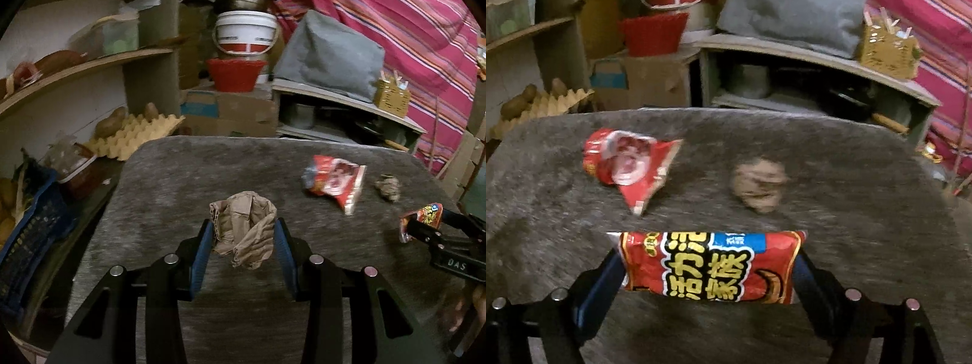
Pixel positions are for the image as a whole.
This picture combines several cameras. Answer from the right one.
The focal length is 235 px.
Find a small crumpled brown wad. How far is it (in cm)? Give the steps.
Location: (759, 182)
Endpoints: (733, 174), (781, 192)
Apparent size = sqrt((781 - 733)^2 + (192 - 174)^2) = 51 px
Actual size ≈ 4.5 cm
Distance from the camera = focal length * actual size / apparent size = 235 * 4.5 / 51 = 20.7 cm
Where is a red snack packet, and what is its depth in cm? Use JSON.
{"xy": [710, 268], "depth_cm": 10.4}
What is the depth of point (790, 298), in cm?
10.6
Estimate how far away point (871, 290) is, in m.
0.135
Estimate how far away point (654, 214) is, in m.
0.204
